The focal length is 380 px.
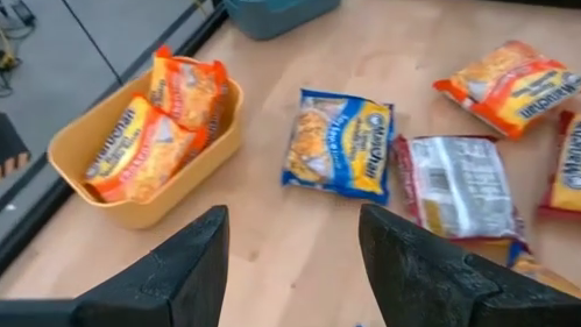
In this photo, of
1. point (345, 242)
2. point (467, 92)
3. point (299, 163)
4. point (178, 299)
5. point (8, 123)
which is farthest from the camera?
point (8, 123)

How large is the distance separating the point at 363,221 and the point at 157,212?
339 mm

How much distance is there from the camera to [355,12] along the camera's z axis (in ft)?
2.067

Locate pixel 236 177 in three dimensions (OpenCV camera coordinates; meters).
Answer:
(-0.064, 0.016, 0.444)

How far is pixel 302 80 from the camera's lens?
0.538 m

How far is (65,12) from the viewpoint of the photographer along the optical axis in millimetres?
2486

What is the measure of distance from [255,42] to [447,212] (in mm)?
401

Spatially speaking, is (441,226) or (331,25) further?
(331,25)

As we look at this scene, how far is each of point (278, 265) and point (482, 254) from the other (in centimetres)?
19.1

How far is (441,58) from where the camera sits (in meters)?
0.539

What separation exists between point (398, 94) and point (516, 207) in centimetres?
19.4

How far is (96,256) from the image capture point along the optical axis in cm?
39.3

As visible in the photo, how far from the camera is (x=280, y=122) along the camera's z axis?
49.1 centimetres

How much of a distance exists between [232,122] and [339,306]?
0.755 feet

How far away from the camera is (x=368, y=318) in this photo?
337 millimetres

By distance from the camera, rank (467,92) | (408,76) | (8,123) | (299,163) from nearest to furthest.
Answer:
1. (299,163)
2. (467,92)
3. (408,76)
4. (8,123)

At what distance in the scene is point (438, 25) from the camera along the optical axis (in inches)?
23.16

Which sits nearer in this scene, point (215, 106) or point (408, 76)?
point (215, 106)

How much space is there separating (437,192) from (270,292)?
184 mm

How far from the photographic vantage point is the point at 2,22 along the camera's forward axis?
2.427 metres

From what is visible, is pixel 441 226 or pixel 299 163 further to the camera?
pixel 299 163

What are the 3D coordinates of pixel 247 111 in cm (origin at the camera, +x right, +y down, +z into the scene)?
(-5.9, -7.1, 51.1)

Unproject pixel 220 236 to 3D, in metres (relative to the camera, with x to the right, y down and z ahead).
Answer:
(-0.017, 0.017, 0.089)
